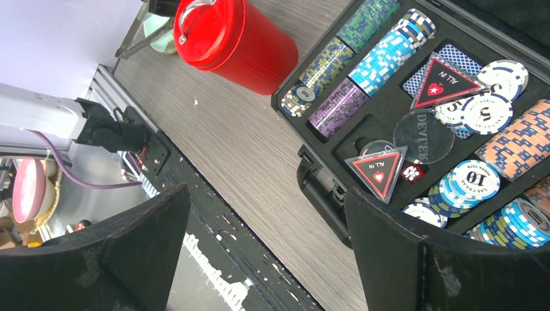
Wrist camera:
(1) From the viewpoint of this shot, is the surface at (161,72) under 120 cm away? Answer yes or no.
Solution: Yes
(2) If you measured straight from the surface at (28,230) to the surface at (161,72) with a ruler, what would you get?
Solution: Approximately 77.5 cm.
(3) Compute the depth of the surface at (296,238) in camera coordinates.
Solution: 42.4 cm.
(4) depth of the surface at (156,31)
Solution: 59.5 cm or so.
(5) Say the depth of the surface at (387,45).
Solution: I'd estimate 30.5 cm.
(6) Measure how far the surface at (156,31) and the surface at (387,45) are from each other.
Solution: Just about 49.5 cm.
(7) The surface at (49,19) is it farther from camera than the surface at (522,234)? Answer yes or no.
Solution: Yes
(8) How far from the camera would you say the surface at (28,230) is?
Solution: 92.8 cm from the camera.
